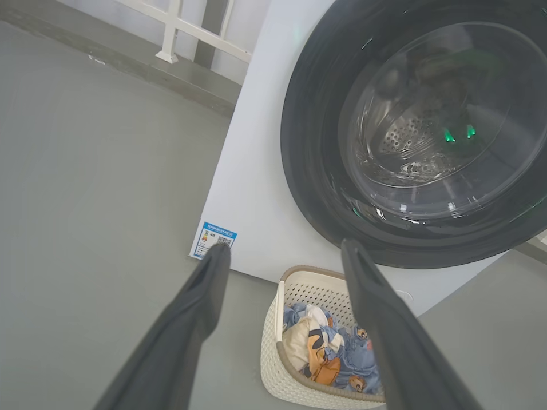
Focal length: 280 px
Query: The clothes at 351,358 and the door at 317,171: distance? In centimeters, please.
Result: 36 cm
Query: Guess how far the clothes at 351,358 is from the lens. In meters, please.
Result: 0.52 m
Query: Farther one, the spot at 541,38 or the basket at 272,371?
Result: the basket at 272,371
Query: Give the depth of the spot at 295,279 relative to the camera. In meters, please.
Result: 0.55 m
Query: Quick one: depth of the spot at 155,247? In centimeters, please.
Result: 60 cm
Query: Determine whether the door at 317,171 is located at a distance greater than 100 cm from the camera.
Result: no
